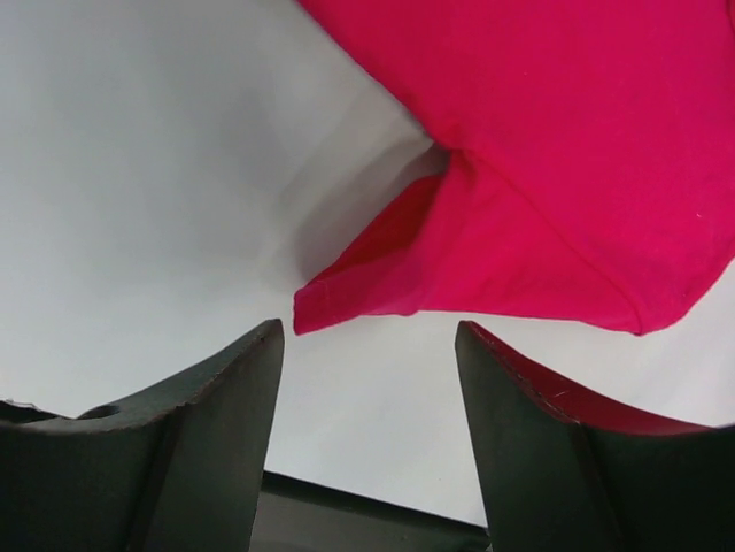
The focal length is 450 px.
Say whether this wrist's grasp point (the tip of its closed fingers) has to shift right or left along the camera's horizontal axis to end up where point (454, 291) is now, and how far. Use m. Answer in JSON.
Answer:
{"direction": "right", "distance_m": 0.039}

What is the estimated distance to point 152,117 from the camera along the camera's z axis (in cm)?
13.6

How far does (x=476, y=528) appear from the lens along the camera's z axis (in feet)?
1.111

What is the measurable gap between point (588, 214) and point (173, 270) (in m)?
0.197

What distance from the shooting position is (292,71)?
14.6 centimetres

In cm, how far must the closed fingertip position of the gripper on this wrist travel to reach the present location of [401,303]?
2.1

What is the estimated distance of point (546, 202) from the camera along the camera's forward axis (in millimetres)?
211

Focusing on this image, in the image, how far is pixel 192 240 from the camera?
0.157 metres

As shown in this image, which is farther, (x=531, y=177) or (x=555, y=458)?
(x=531, y=177)

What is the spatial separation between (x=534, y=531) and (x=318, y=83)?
0.460 ft

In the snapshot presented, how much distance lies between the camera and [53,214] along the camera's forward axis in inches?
5.37

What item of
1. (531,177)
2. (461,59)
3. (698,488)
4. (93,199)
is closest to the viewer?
(698,488)

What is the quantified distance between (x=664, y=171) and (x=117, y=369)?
0.916 feet

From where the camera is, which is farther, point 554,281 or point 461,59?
point 554,281

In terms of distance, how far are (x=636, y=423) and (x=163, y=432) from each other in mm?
71

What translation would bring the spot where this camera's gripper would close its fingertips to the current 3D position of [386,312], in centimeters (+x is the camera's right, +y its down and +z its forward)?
(0.6, -0.5, 1.7)

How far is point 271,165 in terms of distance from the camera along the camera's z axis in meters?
0.157

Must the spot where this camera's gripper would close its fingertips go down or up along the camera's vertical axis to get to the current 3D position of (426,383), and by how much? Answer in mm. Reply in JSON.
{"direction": "down", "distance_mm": 39}

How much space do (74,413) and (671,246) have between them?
323mm

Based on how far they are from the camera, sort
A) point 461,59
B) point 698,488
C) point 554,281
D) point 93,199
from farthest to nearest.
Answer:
point 554,281 → point 461,59 → point 93,199 → point 698,488

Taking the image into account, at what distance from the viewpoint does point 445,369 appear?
0.243 metres

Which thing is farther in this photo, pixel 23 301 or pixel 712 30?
pixel 712 30

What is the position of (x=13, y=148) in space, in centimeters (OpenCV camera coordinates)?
(-10.2, -3.7, 12.5)

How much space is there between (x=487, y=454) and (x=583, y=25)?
16.9 centimetres

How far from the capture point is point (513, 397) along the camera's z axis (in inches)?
3.55

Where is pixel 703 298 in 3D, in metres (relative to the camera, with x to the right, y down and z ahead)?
(0.246, 0.014, 0.331)

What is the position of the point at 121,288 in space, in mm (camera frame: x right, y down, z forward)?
(-87, 3, 154)
